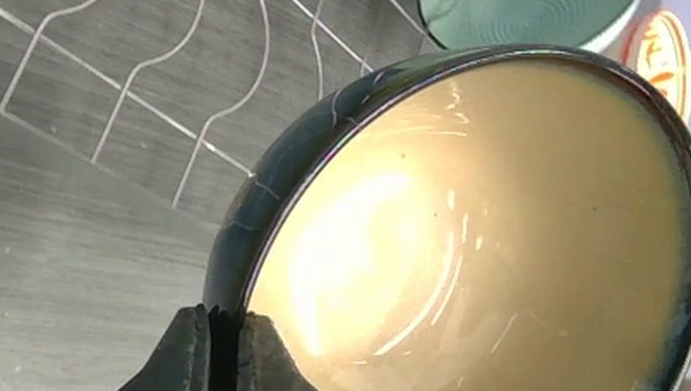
Does the gap between the lens and the spot at (204, 210) exceed 200 mm?
Yes
From this vantage point, how far off is the spot at (256, 206)?
134 mm
So how far away from us is the spot at (643, 342) in this picture?
195 mm
Estimate depth: the spot at (542, 251).
201 mm
Quick one: depth of the spot at (225, 287)?
132 mm
What is the depth value of the spot at (79, 191)?
301 mm
